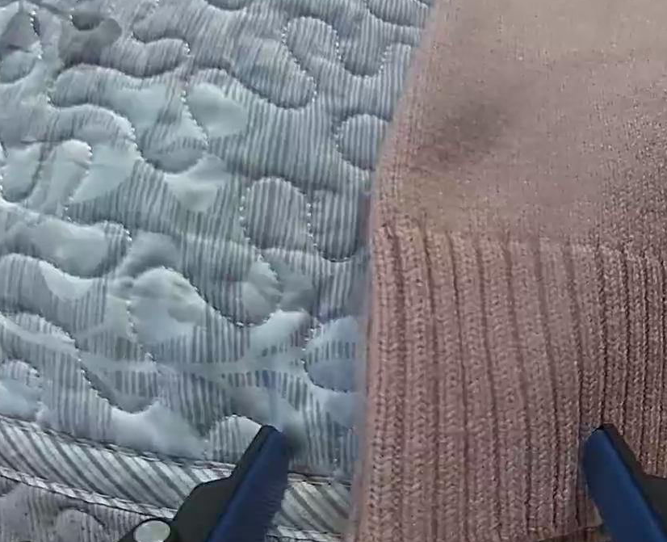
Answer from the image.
1. depth from camera for the bed at (97, 114)
In centimetres, please. Leave out the unit.
13.9
2. What depth would a depth sensor at the camera report for point (459, 478), in centimetres? Leave out the unit.
9.9
3. What's the distance to point (465, 388) from the camera position, in centimetres? Leave out the unit.
10.8
4. I need to know: is point (576, 193) over 32 cm from the camera? Reply YES or NO.
NO
5. Length of the straight line joining point (402, 518) and point (485, 144), in centimetres? Leave out the unit.
10.5
6. Check: point (442, 4) nearer than 30 cm to camera? Reply YES or NO.
YES
